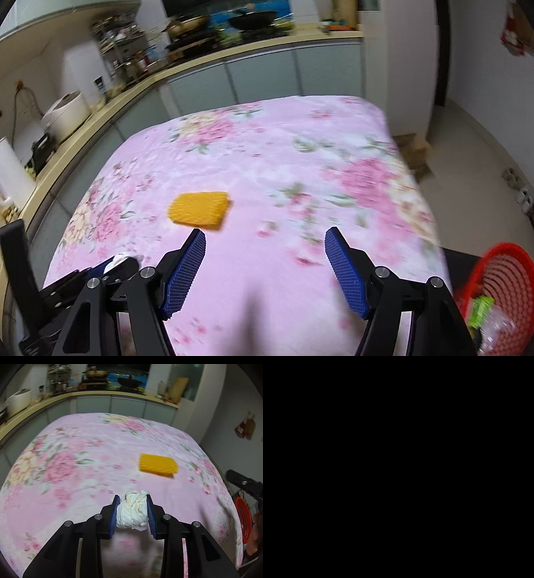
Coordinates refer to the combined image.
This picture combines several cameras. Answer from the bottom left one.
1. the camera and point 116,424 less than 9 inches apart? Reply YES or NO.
NO
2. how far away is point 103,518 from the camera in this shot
2.8 inches
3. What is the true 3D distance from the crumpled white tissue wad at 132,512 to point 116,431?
10.0 inches
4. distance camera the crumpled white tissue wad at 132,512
3.9 inches
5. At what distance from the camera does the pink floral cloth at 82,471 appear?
6.7 inches
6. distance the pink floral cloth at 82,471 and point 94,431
6.1 inches
